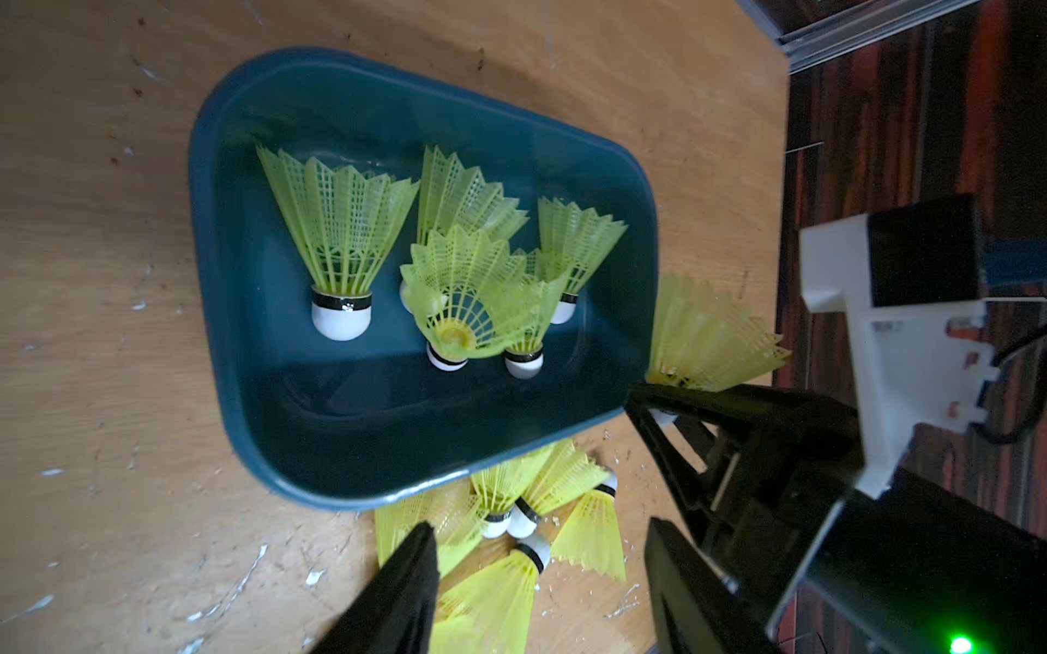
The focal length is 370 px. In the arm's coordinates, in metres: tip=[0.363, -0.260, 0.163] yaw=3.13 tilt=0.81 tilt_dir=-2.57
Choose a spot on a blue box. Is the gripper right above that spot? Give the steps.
Blue box: pixel (350, 425)
Where the gripper would land: (360, 413)
Error right in the image ≈ -0.005 m
Error up in the image ≈ -0.005 m
Image right, in the arm's axes = (cos(yaw), sin(yaw)) = (cos(3.13), sin(3.13)) = (-1.000, 0.012)
Image up, in the arm's axes = (-sin(yaw), cos(yaw)) = (-0.012, -1.000)
Move = error right × image right + error up × image up = -0.005 × (-1.000, 0.012) + (-0.005) × (-0.012, -1.000) = (0.005, 0.005) m
New position = tip + move = (0.363, -0.260) + (0.005, 0.005) = (0.368, -0.255) m
Distance to move = √(0.005² + 0.005²) = 0.007 m
Lined up (within 0.02 m)? 0.007 < 0.02, so yes
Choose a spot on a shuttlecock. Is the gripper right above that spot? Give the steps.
Shuttlecock: pixel (343, 210)
Where the gripper would land: (360, 413)
Error right in the image ≈ -0.018 m
Error up in the image ≈ 0.093 m
Image right, in the arm's axes = (cos(yaw), sin(yaw)) = (cos(3.13), sin(3.13)) = (-1.000, 0.012)
Image up, in the arm's axes = (-sin(yaw), cos(yaw)) = (-0.012, -1.000)
Move = error right × image right + error up × image up = -0.018 × (-1.000, 0.012) + 0.093 × (-0.012, -1.000) = (0.017, -0.093) m
New position = tip + move = (0.363, -0.260) + (0.017, -0.093) = (0.380, -0.353) m
Distance to move = √(0.017² + (-0.093)²) = 0.095 m
Lined up (within 0.02 m)? 0.095 ≥ 0.02, so no
